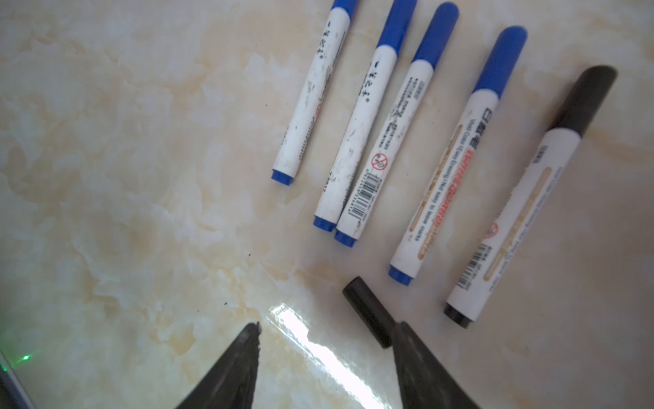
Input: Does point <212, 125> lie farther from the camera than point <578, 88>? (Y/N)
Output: Y
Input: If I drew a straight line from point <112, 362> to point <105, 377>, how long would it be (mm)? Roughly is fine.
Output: 11 mm
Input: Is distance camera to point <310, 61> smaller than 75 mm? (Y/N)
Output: N
